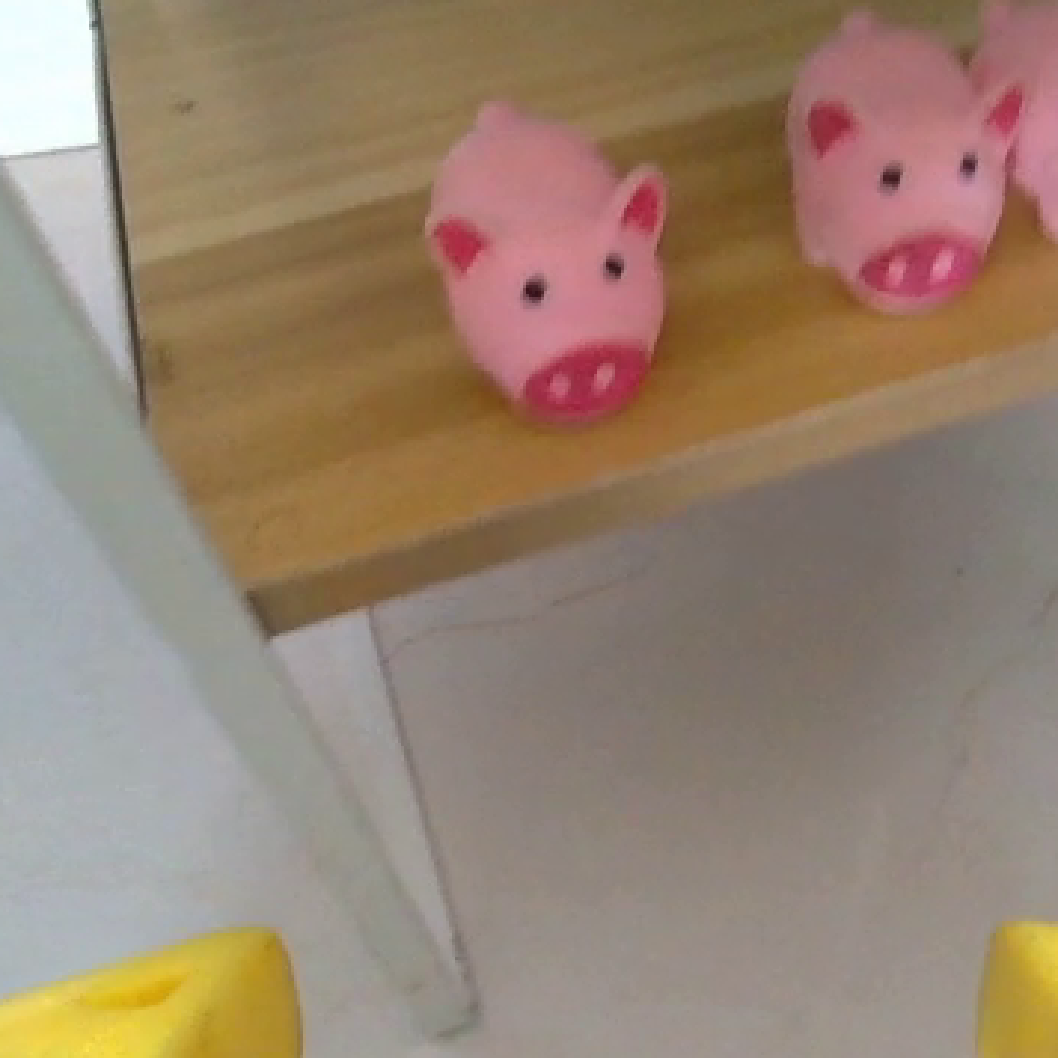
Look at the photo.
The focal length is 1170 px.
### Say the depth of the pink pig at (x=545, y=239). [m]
0.154 m.

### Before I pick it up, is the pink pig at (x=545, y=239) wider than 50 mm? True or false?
False.

